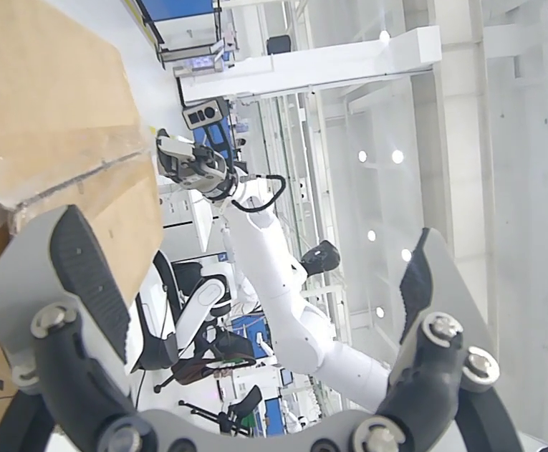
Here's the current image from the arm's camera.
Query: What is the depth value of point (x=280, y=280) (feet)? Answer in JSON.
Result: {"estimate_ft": 2}
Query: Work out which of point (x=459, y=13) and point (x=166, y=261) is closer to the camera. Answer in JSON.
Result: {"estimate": "point (x=166, y=261)"}
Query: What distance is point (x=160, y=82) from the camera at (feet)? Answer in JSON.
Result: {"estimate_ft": 17}
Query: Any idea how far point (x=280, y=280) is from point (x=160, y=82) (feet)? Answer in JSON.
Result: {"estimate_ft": 18}
